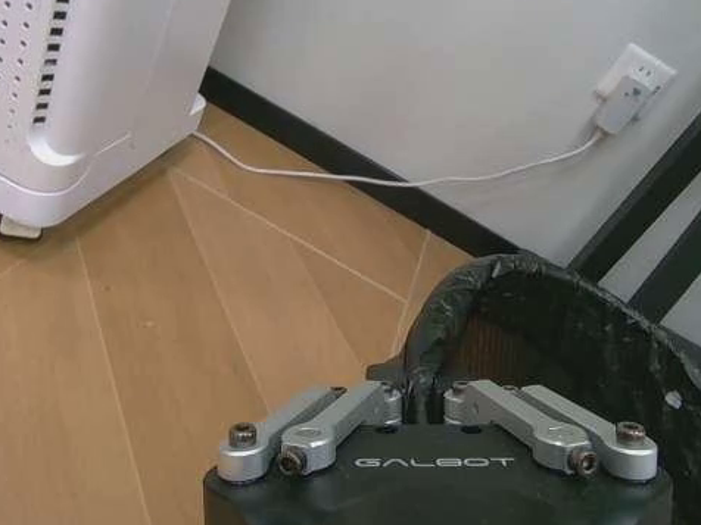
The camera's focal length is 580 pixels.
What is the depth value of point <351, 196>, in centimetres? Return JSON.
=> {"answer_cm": 101.8}
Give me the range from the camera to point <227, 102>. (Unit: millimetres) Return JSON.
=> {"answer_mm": 1028}
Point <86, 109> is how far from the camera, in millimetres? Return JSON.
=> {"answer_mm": 527}
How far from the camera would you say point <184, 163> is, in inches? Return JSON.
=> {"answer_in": 34.3}
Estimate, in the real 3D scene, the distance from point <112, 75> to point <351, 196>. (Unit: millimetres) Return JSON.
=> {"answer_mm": 536}
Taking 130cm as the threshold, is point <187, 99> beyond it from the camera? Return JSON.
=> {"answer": false}
